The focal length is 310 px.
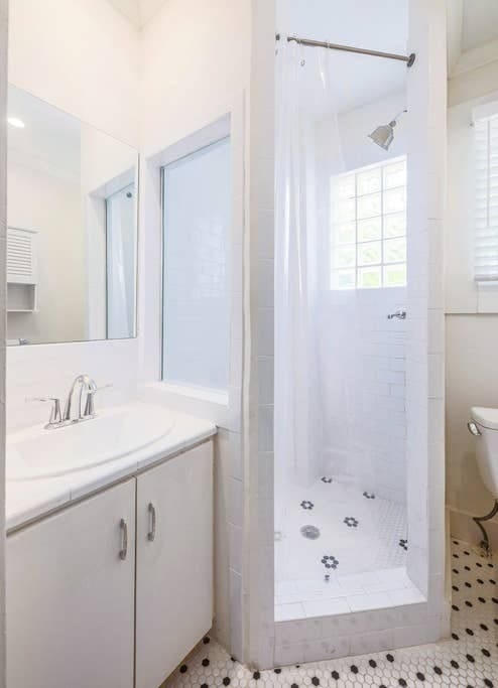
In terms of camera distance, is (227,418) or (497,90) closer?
(227,418)

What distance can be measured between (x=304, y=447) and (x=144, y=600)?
83 cm

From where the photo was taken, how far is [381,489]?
5.82ft

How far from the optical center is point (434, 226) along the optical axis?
1.15 m

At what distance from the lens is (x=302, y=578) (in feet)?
4.24

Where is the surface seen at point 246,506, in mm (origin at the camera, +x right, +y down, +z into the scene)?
(-9, 573, 1088)

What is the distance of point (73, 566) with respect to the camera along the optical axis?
2.40 feet

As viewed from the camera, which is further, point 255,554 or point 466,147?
point 466,147

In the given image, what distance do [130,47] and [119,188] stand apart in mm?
677

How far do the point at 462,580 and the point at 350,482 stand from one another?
64 cm

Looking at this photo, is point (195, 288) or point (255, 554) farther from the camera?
point (195, 288)

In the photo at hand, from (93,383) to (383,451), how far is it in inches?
61.5

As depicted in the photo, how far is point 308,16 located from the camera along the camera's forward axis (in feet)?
4.72

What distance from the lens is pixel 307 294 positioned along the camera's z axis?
1.35m

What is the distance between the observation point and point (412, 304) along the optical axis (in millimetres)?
1252

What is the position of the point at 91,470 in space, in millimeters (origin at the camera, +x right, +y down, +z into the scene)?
(-409, 329, 798)

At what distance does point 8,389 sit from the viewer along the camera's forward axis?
110 cm

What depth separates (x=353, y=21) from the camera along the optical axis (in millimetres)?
1454

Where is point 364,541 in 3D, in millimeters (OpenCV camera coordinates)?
(572, 978, 1526)

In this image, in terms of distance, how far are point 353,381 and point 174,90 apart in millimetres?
1540

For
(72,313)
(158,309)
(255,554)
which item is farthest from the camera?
(158,309)

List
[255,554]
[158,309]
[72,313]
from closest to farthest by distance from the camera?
[255,554] → [72,313] → [158,309]

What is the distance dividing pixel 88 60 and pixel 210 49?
54 centimetres
